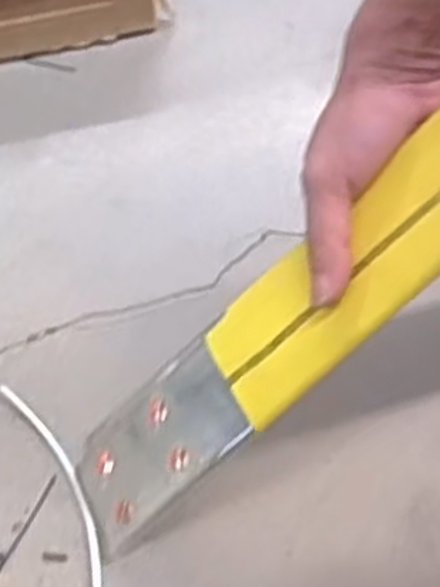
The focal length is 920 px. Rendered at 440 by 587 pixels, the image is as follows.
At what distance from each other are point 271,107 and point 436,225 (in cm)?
36.7

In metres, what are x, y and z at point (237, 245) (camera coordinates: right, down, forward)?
(0.012, -0.034, 0.650)

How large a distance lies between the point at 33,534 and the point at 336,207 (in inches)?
10.12

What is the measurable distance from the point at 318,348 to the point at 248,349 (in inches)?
1.96

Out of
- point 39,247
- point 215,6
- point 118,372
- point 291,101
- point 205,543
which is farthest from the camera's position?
point 215,6

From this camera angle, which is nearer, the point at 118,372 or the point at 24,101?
the point at 118,372

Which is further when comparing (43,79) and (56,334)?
(43,79)

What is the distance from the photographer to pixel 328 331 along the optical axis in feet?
1.39

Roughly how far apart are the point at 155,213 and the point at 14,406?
18.4cm

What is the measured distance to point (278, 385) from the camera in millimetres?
437

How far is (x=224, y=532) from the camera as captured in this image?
0.52m

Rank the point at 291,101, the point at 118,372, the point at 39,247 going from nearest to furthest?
the point at 118,372 < the point at 39,247 < the point at 291,101

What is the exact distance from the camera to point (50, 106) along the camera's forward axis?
74.4cm

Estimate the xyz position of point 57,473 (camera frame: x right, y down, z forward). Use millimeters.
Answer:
(-96, 106, 539)

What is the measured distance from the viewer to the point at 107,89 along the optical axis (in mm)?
755

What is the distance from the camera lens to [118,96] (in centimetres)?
74.9

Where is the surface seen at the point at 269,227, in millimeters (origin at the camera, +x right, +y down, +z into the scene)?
(35, -48, 659)

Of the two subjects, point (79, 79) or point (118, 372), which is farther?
point (79, 79)

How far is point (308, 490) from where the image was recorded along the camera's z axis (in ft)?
1.75

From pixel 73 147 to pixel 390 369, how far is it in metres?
0.31

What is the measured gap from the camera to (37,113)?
29.19 inches

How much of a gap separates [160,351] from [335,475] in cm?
13.3

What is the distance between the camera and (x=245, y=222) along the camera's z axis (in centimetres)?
66.5
